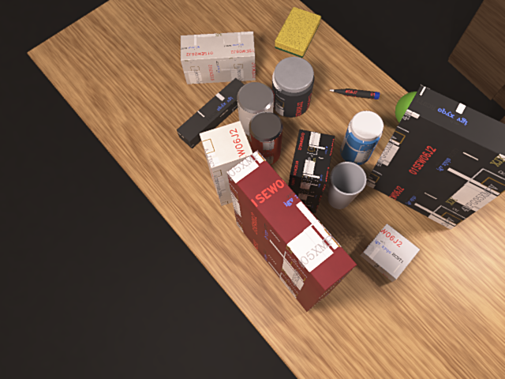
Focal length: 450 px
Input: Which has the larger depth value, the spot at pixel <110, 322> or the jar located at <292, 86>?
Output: The spot at pixel <110, 322>, I'd say.
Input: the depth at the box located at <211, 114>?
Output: The box located at <211, 114> sits about 0.978 m away.
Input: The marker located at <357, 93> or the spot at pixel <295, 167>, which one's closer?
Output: It looks like the spot at pixel <295, 167> is nearer.
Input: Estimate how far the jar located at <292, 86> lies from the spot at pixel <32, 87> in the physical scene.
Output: Somewhere around 1.692 m.
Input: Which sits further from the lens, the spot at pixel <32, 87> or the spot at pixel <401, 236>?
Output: The spot at pixel <32, 87> is deeper.
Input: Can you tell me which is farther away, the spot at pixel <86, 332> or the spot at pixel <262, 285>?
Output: The spot at pixel <86, 332>.
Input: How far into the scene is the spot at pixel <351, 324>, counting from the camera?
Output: It's about 0.850 m away.
